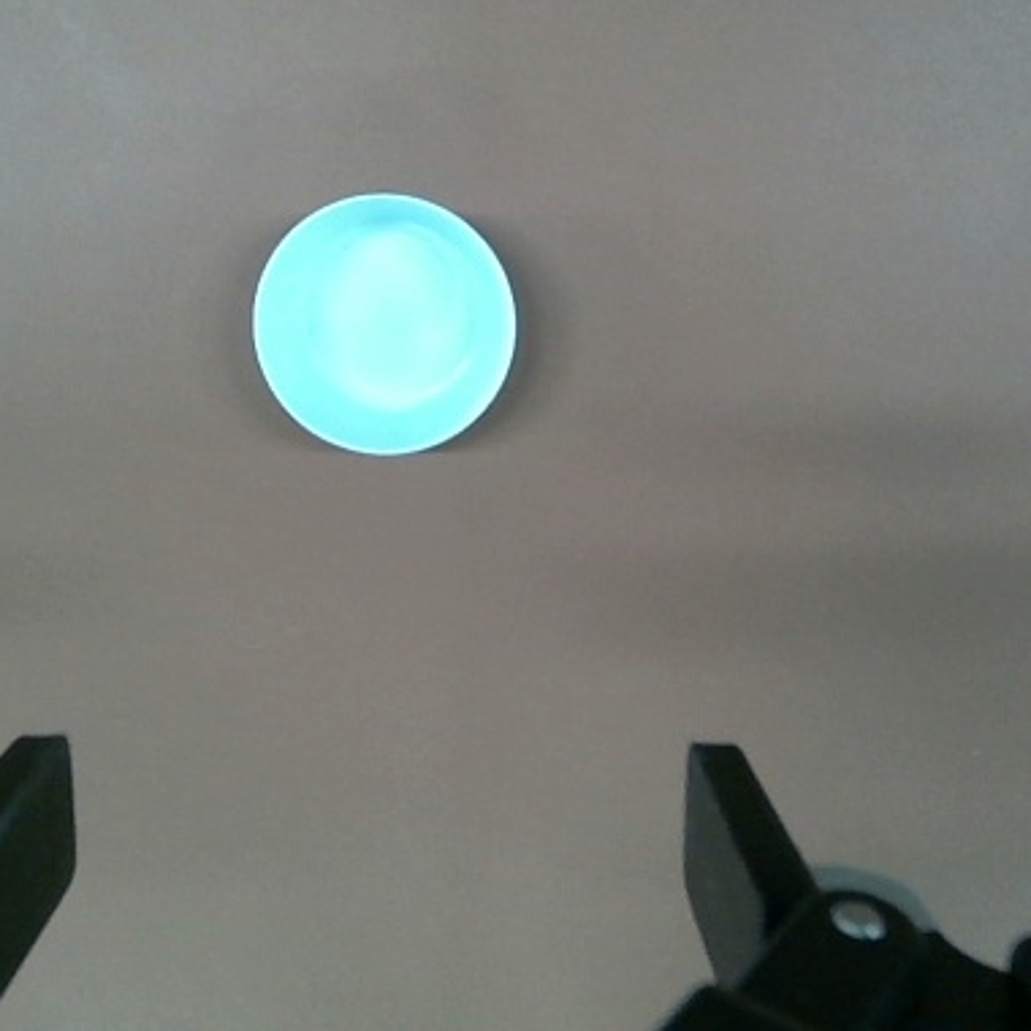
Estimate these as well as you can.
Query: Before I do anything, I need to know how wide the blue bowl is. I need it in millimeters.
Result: 123 mm
